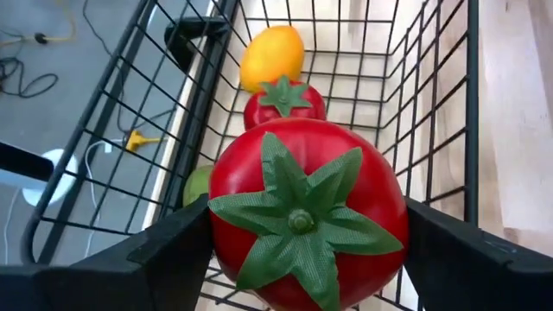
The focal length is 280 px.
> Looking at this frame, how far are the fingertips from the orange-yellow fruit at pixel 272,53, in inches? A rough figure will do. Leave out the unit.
7
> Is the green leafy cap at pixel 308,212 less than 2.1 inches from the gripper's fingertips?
yep
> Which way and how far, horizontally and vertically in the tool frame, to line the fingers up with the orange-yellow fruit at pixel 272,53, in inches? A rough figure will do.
1 left / 2 up
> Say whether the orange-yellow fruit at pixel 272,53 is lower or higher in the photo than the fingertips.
higher
